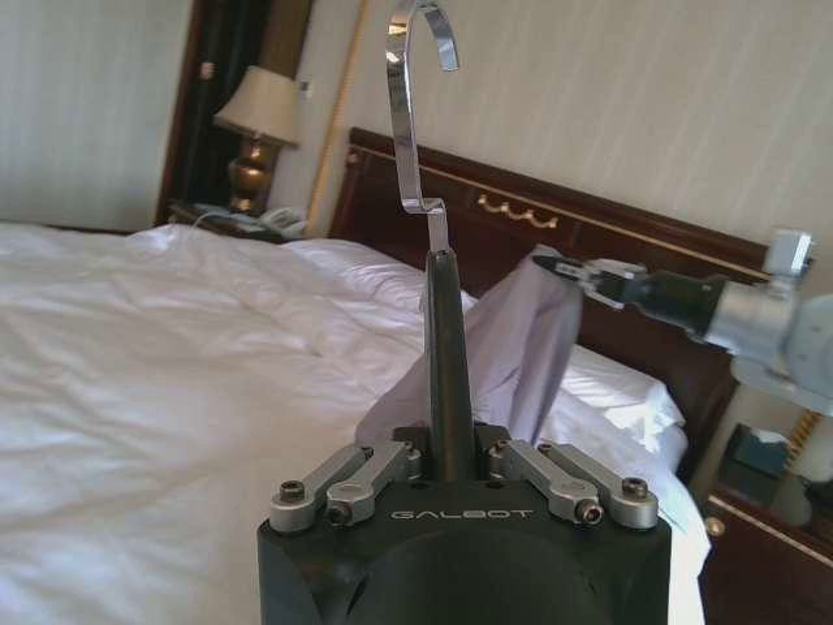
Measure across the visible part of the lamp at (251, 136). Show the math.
Actual size ≈ 58.5 cm
Opposite edges: (230, 179), (283, 77)
Apparent size = √((283 − 230)² + (179 − 77)²) = 115 px
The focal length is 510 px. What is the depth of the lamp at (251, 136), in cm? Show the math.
Depth = focal length × actual size ÷ apparent size = 510 × 58.5 ÷ 115 = 259.4 cm
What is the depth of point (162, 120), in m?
3.53
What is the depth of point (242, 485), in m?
0.73
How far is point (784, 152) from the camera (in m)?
1.60
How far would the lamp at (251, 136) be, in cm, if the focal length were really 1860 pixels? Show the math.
Depth = focal length × actual size ÷ apparent size = 1860 × 58.5 ÷ 115 = 946.2 cm
